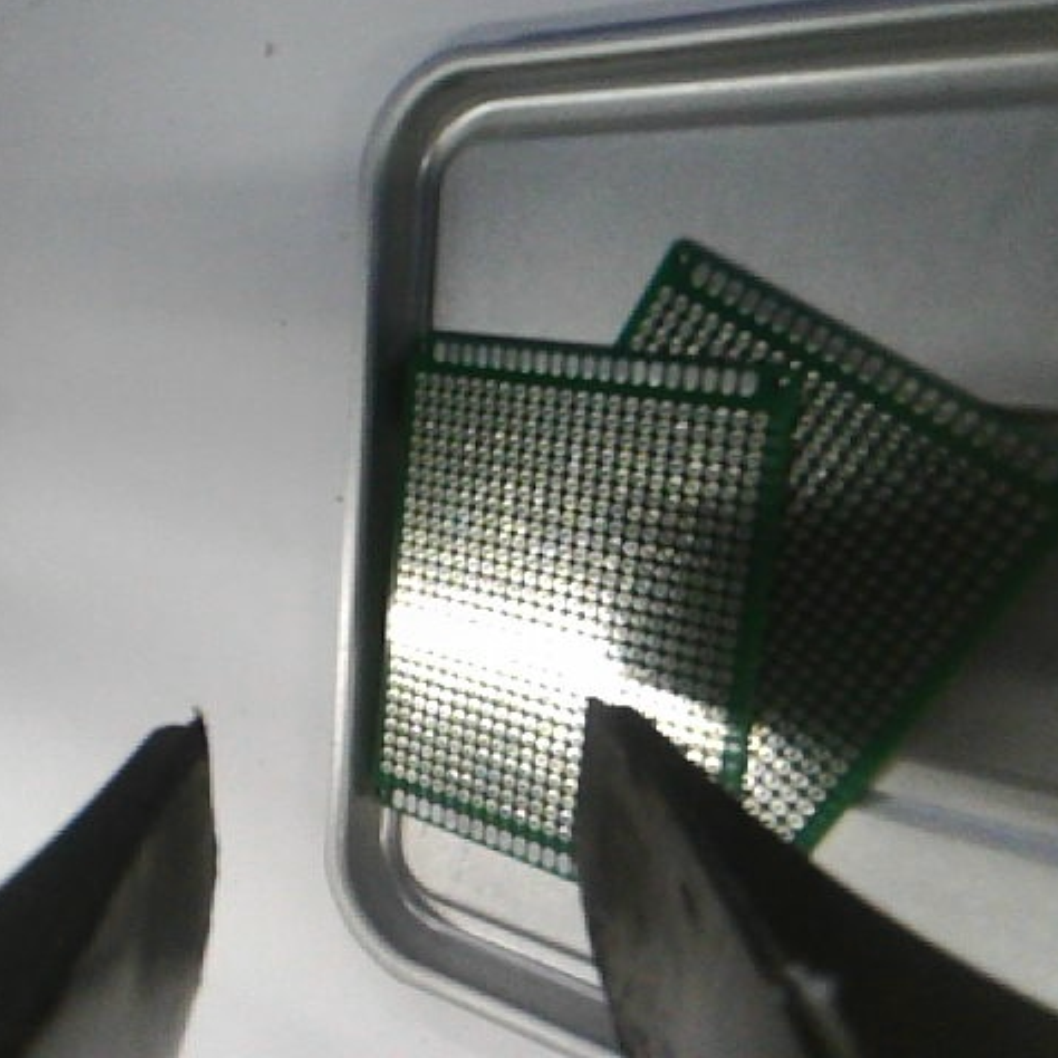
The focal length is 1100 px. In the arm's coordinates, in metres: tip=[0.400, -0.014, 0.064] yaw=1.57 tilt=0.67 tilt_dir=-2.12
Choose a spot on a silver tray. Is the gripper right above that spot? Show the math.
Silver tray: at (882, 152)
Going straight down, the gripper lands at: (607, 700)
Error right in the picture ≈ 0.038 m
Error up in the picture ≈ 0.072 m
Picture right, in the arm's axes = (cos(yaw), sin(yaw)) = (cos(1.57), sin(1.57)) = (0.001, 1.000)
Picture up, in the arm's axes = (-sin(yaw), cos(yaw)) = (-1.000, 0.001)
Move = error right × picture right + error up × picture up = 0.038 × (0.001, 1.000) + 0.072 × (-1.000, 0.001) = (-0.072, 0.038) m
Goal = tip + move = (0.400, -0.014) + (-0.072, 0.038) = (0.328, 0.024) m
Distance to move = √((-0.072)² + 0.038²) = 0.081 m
Lined up (within 0.02 m)? 0.081 ≥ 0.02, so no
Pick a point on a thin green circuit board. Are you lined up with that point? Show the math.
Thin green circuit board: at (590, 505)
Going straight down, the gripper lands at: (607, 700)
Error right in the picture ≈ -0.002 m
Error up in the picture ≈ 0.029 m
Picture right, in the arm's axes = (cos(yaw), sin(yaw)) = (cos(1.57), sin(1.57)) = (0.001, 1.000)
Picture up, in the arm's axes = (-sin(yaw), cos(yaw)) = (-1.000, 0.001)
Move = error right × picture right + error up × picture up = -0.002 × (0.001, 1.000) + 0.029 × (-1.000, 0.001) = (-0.029, -0.002) m
Goal = tip + move = (0.400, -0.014) + (-0.029, -0.002) = (0.371, -0.016) m
Distance to move = √((-0.029)² + (-0.002)²) = 0.029 m
Lined up (within 0.02 m)? 0.029 ≥ 0.02, so no
